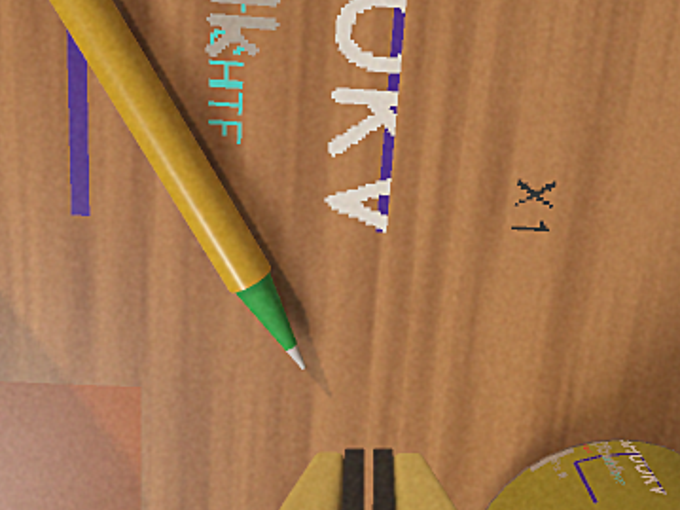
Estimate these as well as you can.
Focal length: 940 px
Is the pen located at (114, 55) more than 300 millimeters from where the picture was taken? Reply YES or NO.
NO
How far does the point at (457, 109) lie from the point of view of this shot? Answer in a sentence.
Looking through the camera, the point at (457, 109) is about 193 millimeters away.
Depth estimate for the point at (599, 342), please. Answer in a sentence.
The range from the camera to the point at (599, 342) is 211 millimeters.
